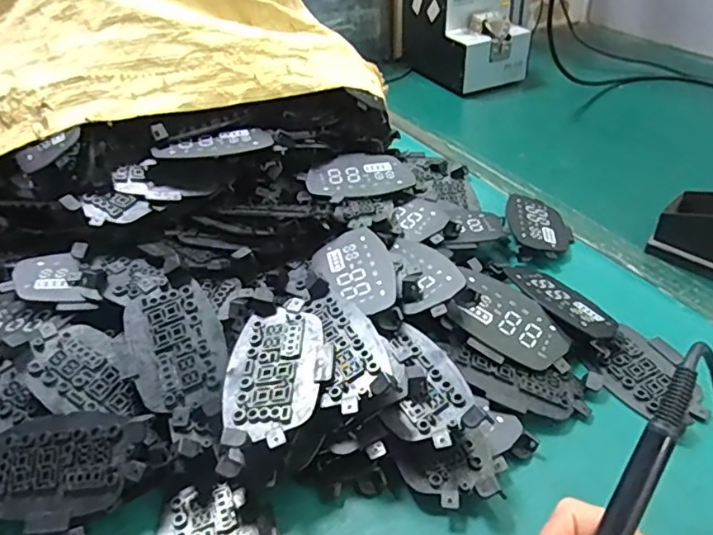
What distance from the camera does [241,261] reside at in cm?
45.6

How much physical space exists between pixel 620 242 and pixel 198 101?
16.94 inches

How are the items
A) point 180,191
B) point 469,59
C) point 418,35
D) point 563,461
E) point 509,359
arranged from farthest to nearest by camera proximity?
point 418,35, point 469,59, point 180,191, point 509,359, point 563,461

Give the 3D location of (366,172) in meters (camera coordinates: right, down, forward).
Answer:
(0.010, -0.093, 0.557)

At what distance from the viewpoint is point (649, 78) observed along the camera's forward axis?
0.911 meters

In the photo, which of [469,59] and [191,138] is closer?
[191,138]

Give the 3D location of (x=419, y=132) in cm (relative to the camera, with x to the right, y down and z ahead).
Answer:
(8.7, -18.6, 78.7)

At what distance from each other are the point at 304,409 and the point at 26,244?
320 mm

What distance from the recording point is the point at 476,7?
0.873m

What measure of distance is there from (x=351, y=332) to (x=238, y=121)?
26.7 cm

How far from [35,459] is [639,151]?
749 mm

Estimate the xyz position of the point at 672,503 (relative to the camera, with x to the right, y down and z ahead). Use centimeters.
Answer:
(18.9, 14.1, 33.8)

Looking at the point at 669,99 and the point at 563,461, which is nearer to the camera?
the point at 563,461

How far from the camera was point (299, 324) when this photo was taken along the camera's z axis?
1.297 ft

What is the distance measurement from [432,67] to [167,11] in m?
0.501

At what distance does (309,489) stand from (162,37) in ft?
1.340

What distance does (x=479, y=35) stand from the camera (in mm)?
858

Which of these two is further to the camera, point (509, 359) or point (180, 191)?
point (180, 191)

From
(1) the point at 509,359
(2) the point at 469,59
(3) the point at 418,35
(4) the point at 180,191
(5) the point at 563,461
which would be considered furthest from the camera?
(3) the point at 418,35

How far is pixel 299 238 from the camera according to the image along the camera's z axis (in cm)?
50.4

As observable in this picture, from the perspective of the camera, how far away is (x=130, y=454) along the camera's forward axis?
1.165 ft

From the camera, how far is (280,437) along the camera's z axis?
33.2 cm

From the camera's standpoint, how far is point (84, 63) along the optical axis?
500 millimetres
